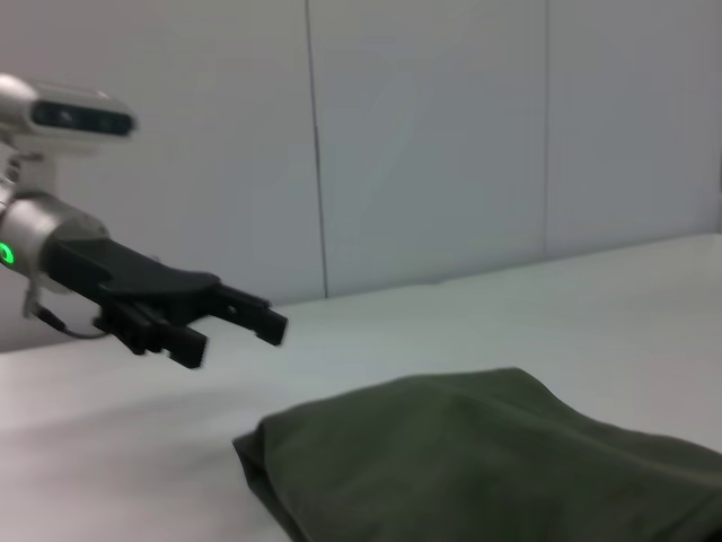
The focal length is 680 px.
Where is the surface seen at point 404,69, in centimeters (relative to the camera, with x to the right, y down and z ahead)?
(5.0, -28.0, 94.2)

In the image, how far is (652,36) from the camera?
111.6 cm

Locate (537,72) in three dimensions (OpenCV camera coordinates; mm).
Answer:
(255, -301, 1033)

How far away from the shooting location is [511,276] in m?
0.983

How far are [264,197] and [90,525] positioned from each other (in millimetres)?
555

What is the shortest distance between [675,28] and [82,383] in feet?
3.427

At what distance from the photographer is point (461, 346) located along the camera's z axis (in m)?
0.670

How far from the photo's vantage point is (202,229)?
0.859 meters

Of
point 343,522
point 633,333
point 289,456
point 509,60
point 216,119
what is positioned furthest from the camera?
point 509,60

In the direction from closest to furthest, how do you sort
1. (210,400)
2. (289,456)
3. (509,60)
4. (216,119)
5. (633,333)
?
(289,456), (210,400), (633,333), (216,119), (509,60)

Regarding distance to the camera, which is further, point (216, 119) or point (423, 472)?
point (216, 119)

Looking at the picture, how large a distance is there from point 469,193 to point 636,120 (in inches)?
13.26

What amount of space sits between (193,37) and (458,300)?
45.1 cm

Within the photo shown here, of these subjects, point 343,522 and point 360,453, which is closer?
point 343,522

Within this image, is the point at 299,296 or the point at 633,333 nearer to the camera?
the point at 633,333

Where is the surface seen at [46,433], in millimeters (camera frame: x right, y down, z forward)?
(-241, 120, 519)

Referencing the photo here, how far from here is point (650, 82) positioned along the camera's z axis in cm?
112.9

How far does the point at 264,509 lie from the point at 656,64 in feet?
3.364

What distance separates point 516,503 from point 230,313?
250mm

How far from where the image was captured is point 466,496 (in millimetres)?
380

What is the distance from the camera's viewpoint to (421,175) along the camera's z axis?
3.210 ft

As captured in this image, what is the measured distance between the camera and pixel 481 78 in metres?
0.994

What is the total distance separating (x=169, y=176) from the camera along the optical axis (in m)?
0.832
